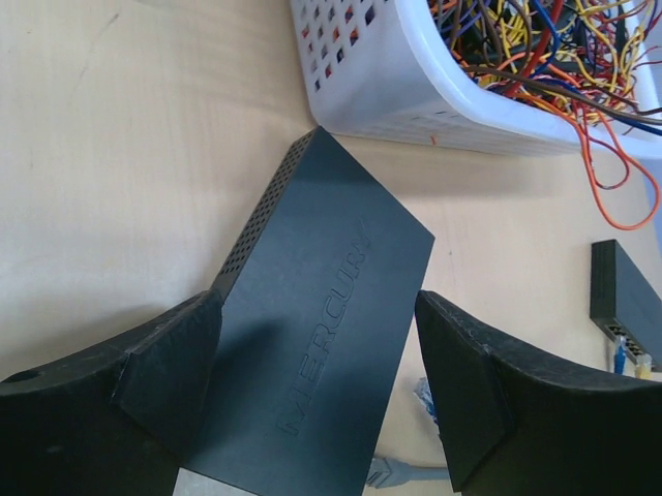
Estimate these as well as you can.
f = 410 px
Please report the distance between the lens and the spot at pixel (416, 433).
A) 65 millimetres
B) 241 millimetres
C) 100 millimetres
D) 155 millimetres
B
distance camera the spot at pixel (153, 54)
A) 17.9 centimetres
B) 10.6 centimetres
A
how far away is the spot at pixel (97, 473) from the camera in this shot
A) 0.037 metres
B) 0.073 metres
B
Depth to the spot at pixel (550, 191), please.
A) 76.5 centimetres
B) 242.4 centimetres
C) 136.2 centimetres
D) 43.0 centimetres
D
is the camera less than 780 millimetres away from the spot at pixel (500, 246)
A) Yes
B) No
A
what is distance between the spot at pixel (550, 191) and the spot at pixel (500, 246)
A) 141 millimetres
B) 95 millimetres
A
